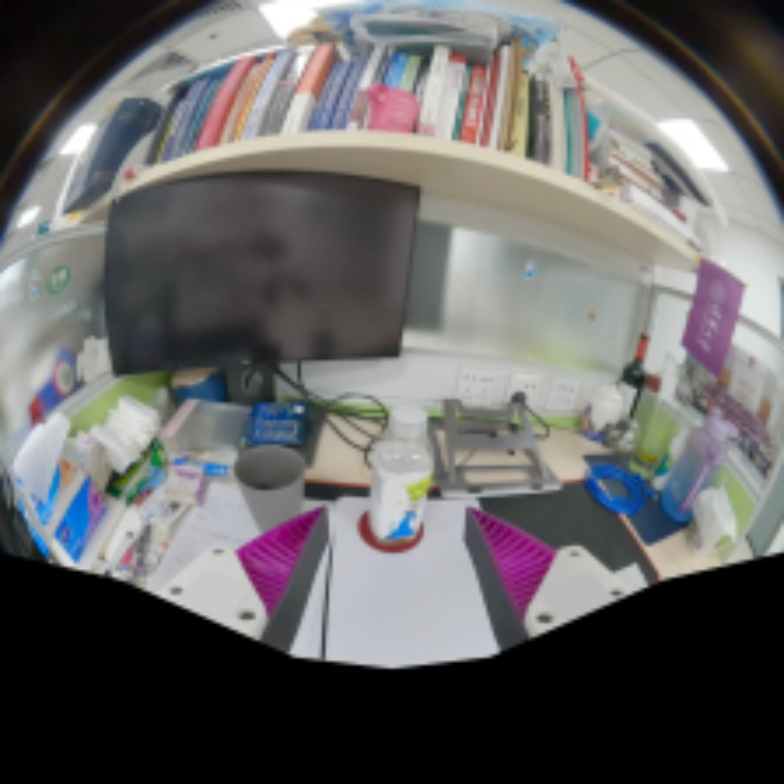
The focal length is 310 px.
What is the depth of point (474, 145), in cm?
28.5
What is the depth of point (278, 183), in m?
0.365
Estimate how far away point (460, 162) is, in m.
0.310
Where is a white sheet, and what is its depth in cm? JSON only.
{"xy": [393, 624], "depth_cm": 25.2}
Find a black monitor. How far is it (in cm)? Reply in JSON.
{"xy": [264, 274], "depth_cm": 42.7}
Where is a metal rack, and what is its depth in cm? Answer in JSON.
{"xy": [484, 439], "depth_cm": 53.9}
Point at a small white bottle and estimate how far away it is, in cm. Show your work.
Position in the image: (397, 484)
Opposite edges: (372, 474), (432, 474)
Apparent size = 432 - 372 = 60 px
Real size ≈ 6.3 cm
Distance = focal length * real size / apparent size = 310 * 6.3 / 60 = 32.5 cm
